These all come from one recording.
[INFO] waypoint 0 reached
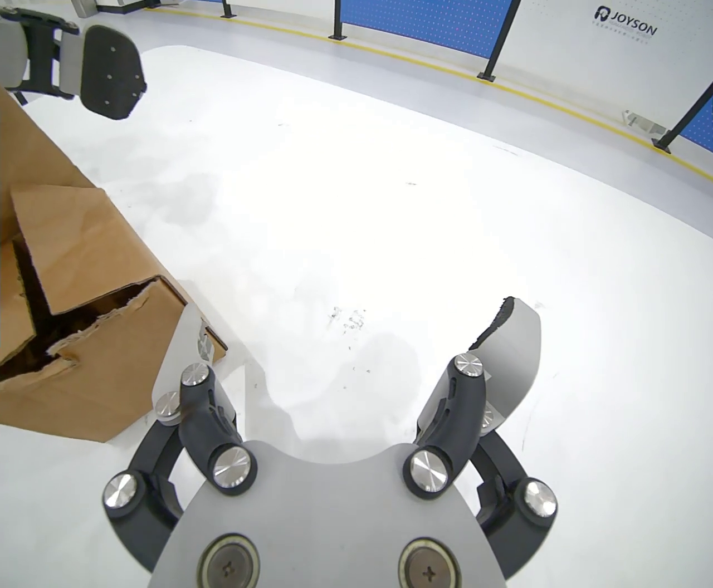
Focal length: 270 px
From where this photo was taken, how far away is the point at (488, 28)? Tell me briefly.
The scene depth at the point at (488, 28) is 168.4 centimeters.

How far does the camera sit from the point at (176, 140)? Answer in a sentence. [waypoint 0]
The distance from the camera to the point at (176, 140) comes out to 29.8 centimeters.

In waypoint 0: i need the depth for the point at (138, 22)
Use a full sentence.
The estimated depth of the point at (138, 22) from the camera is 250.3 centimeters.

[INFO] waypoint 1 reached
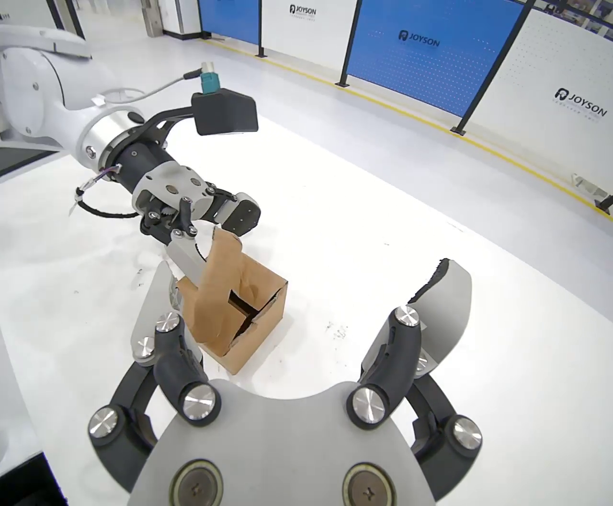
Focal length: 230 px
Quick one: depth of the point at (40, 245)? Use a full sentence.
The estimated depth of the point at (40, 245) from the camera is 31.1 centimeters.

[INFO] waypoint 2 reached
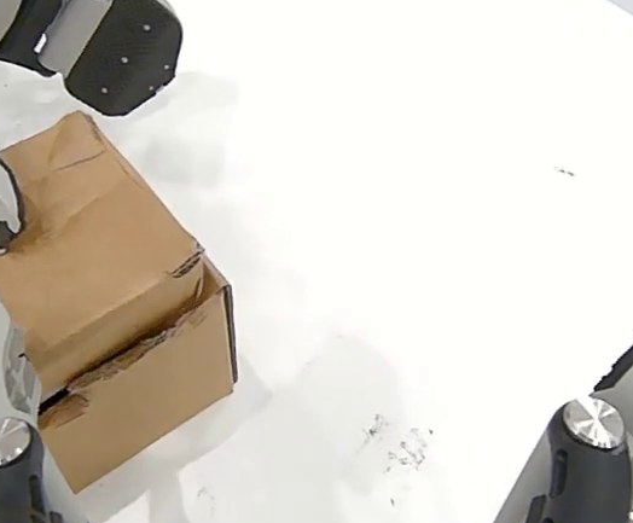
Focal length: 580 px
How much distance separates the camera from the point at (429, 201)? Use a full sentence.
The point at (429, 201) appears at a camera distance of 27.8 centimeters.

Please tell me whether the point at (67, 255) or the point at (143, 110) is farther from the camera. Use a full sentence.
Seen from the camera, of the point at (67, 255) and the point at (143, 110) the further one is the point at (143, 110).

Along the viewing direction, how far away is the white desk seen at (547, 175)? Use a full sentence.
Looking through the camera, the white desk seen at (547, 175) is about 29.2 centimeters away.

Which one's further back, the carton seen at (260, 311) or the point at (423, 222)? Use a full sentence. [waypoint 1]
Comparing the carton seen at (260, 311) with the point at (423, 222), the object at greater depth is the point at (423, 222).

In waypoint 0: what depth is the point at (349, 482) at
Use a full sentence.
The distance from the camera to the point at (349, 482) is 6.0 centimeters.

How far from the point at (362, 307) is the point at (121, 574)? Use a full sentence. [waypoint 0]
Measured point to point, the point at (121, 574) and the point at (362, 307) are 19.1 centimeters apart.

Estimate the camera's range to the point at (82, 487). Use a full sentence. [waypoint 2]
From where the picture was taken, the point at (82, 487) is about 20.2 centimeters away.

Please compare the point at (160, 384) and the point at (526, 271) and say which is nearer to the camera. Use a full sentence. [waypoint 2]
Between the point at (160, 384) and the point at (526, 271), the lens is nearest to the point at (160, 384).

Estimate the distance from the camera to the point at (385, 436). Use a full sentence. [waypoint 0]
The estimated depth of the point at (385, 436) from the camera is 15.6 centimeters.

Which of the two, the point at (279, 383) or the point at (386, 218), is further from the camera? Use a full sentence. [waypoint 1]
Depth comparison of the point at (279, 383) and the point at (386, 218): the farther is the point at (386, 218).

